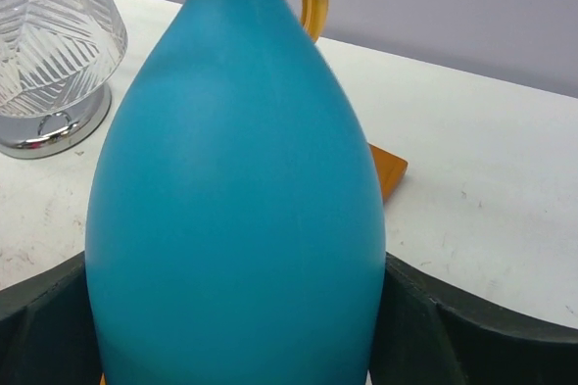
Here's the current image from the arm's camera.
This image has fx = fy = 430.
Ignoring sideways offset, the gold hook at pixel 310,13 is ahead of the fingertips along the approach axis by eleven centimetres.
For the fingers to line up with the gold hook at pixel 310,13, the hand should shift three centimetres right.
